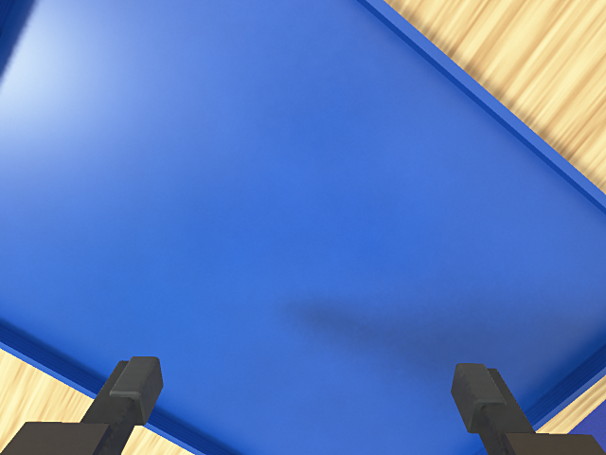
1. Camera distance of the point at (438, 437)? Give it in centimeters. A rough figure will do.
20 cm.
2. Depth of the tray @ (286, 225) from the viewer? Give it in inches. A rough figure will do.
6 in.
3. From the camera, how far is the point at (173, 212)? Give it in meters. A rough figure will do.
0.16 m.
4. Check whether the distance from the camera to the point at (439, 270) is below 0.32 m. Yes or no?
Yes.
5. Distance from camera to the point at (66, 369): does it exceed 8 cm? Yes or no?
Yes.
